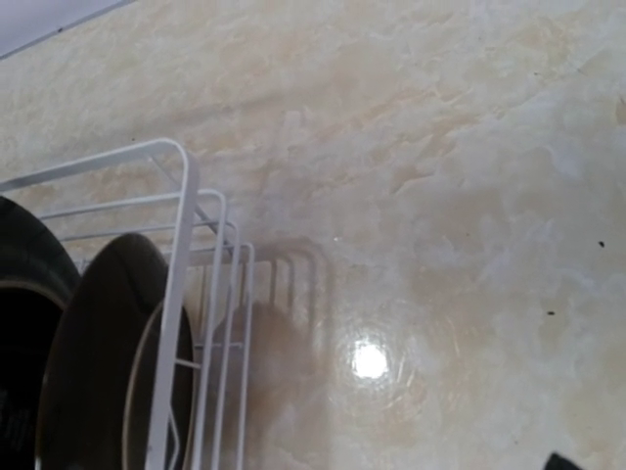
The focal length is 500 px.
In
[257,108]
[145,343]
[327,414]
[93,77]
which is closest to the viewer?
[145,343]

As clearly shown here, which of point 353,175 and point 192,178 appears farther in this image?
point 353,175

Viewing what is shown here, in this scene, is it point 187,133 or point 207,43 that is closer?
point 187,133

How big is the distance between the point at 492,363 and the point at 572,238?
8.1cm

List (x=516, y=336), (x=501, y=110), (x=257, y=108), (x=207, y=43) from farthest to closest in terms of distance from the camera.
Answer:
(x=207, y=43), (x=257, y=108), (x=501, y=110), (x=516, y=336)

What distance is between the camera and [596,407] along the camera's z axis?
0.219 meters

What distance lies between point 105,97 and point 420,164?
30.9 centimetres

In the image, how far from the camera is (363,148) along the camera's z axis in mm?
320

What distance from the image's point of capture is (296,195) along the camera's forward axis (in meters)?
0.325

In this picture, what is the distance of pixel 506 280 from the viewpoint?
25.8cm

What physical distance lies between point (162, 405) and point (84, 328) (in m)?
0.043

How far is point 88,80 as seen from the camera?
46.5cm

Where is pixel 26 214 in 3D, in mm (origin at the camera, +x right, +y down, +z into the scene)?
(-155, -11, 253)

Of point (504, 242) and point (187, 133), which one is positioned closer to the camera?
point (504, 242)

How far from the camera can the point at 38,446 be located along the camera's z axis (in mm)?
133

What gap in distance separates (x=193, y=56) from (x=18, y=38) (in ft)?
1.125

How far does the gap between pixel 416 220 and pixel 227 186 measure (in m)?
0.137

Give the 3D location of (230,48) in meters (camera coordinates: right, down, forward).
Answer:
(-0.065, -0.157, 0.402)

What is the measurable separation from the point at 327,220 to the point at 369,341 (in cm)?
8.0

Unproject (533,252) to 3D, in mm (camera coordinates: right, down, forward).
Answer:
(123, 9, 258)

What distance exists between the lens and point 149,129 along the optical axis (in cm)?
40.1

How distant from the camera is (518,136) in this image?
28.3 cm

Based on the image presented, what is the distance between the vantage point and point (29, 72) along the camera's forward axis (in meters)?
0.521
